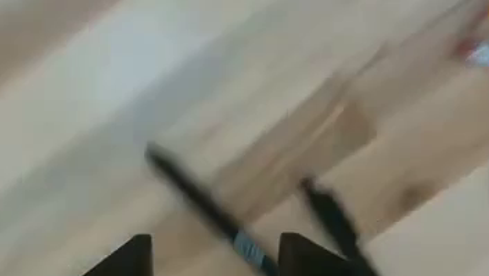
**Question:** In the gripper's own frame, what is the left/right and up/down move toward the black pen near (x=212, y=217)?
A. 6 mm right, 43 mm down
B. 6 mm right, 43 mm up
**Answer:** A.

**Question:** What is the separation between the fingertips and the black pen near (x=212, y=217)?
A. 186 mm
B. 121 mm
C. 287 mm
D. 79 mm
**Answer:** B.

